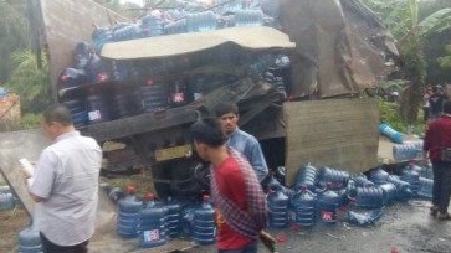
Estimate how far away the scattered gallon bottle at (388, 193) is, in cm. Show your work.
Endpoints: (386, 182), (392, 203)
Physical size ≈ 31.8 cm
Apparent size = √((392 - 386)² + (203 - 182)²) = 22 px
Focal length ≈ 500 px
Distance = focal length × physical size / apparent size = 500 × 31.8 / 22 = 722.7 cm
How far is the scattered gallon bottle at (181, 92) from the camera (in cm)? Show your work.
Endpoints: (179, 80), (179, 106)
Physical size ≈ 34.0 cm
Apparent size = 106 - 80 = 26 px
Distance = focal length × physical size / apparent size = 500 × 34.0 / 26 = 653.8 cm
